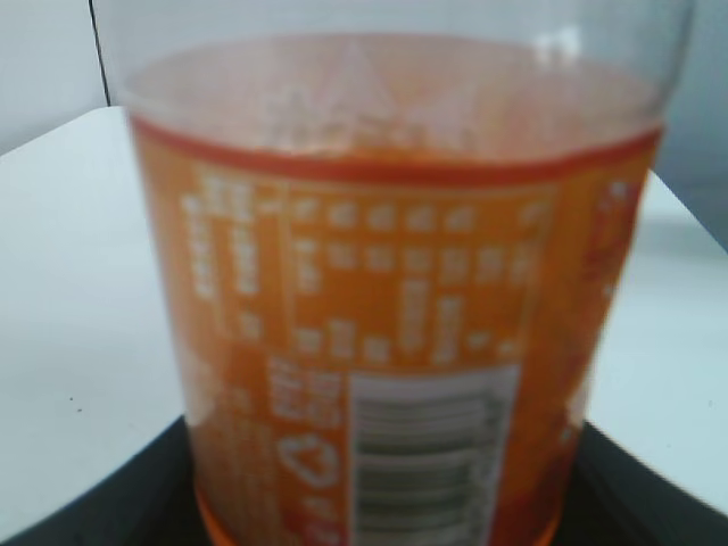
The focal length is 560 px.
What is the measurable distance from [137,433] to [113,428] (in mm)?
11

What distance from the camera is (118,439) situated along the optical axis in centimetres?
21.9

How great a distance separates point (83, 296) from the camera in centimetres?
30.6

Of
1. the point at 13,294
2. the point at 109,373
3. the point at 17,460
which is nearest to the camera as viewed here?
the point at 17,460

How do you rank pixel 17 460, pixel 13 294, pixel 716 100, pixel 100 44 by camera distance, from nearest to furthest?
1. pixel 17 460
2. pixel 13 294
3. pixel 716 100
4. pixel 100 44

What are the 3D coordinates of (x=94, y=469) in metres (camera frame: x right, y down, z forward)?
(-0.098, 0.078, 0.206)

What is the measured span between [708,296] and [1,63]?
0.591 meters

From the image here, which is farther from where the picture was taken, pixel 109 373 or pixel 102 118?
pixel 102 118

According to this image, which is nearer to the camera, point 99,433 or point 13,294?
point 99,433

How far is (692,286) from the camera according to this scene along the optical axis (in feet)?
1.088

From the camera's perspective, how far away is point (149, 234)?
37.2 centimetres

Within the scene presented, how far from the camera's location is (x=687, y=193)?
548 mm

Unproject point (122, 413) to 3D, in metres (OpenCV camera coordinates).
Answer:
(-0.099, 0.065, 0.231)

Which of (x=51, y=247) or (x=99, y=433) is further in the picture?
(x=51, y=247)

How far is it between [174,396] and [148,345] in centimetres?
4.1

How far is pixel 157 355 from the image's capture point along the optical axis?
0.264 metres

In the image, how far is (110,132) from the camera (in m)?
0.566

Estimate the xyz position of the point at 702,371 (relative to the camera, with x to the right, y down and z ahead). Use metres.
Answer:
(0.158, 0.055, 0.265)

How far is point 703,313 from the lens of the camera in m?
0.307

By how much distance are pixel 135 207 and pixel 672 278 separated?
1.189ft

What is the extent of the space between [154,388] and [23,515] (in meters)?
0.067

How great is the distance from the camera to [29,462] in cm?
20.8

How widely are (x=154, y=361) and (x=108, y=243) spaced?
0.133 metres
